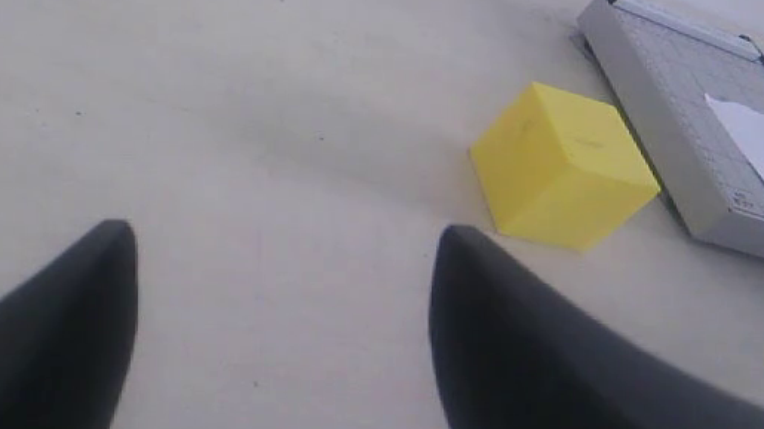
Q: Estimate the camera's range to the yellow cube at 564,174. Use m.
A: 0.352 m.
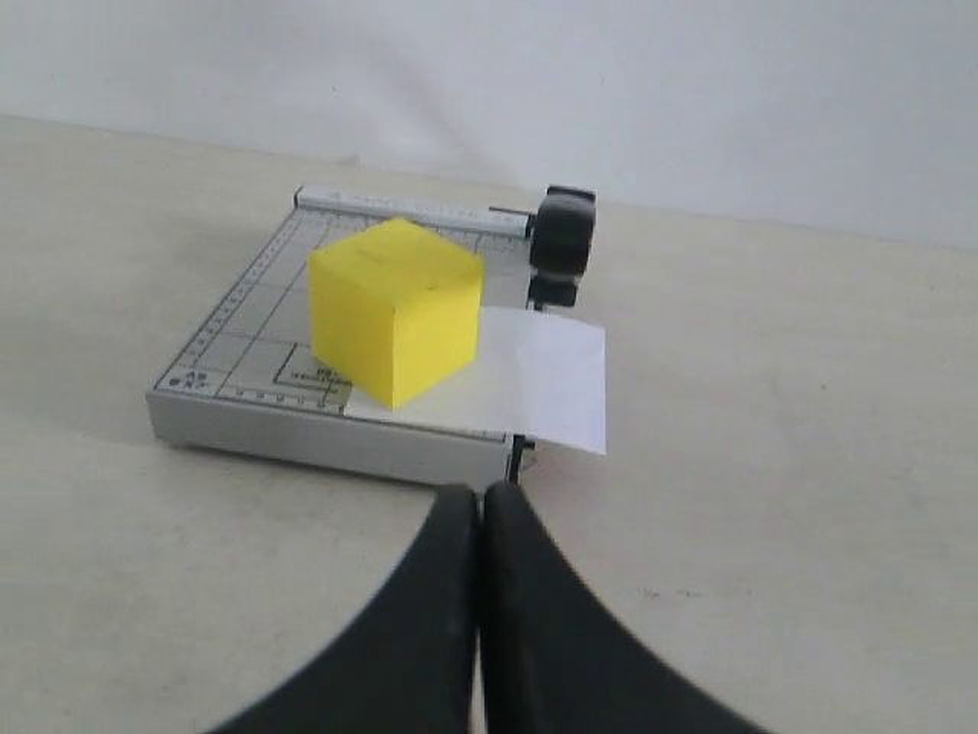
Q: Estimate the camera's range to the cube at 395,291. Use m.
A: 0.341 m.
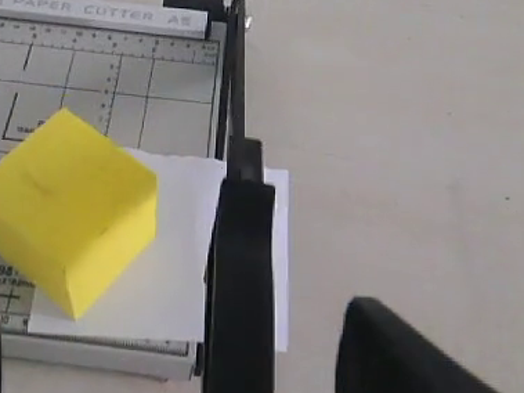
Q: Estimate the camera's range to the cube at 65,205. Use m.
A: 0.302 m.
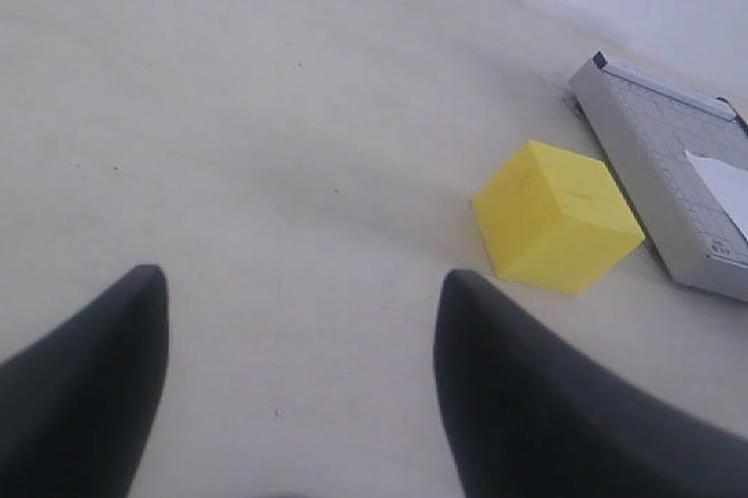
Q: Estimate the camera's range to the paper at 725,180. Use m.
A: 0.528 m.
